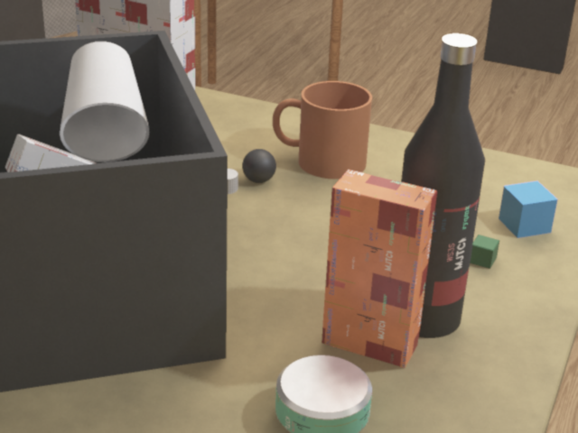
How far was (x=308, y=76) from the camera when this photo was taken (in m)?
3.376

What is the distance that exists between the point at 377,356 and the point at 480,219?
307 millimetres

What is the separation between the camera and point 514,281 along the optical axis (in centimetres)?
112.9

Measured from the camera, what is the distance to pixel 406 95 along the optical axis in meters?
3.276

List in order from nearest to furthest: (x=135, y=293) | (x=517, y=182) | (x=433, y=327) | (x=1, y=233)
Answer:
(x=1, y=233) → (x=135, y=293) → (x=433, y=327) → (x=517, y=182)

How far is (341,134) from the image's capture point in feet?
4.200

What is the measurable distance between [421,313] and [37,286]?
0.363 meters

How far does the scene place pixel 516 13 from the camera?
11.227 feet

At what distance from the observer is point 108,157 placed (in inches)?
41.32

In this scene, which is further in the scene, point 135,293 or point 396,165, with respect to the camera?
point 396,165

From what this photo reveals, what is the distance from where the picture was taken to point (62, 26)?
3596 mm

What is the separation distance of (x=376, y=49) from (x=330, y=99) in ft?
7.562

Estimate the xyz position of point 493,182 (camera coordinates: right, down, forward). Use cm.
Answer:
(26.0, -4.3, 132.0)

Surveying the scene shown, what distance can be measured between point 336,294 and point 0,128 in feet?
1.376

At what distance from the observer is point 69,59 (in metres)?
1.107

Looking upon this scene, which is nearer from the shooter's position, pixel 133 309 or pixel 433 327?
pixel 133 309

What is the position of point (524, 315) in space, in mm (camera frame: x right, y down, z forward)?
(244, 103, 1076)
